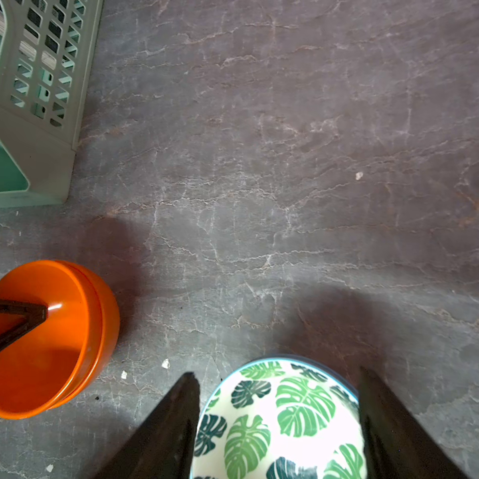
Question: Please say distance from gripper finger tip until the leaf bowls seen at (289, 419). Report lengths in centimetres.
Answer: ~12.6 cm.

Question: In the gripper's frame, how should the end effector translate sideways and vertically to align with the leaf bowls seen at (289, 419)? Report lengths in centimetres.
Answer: 1.1 cm to the right, then 11.2 cm down.

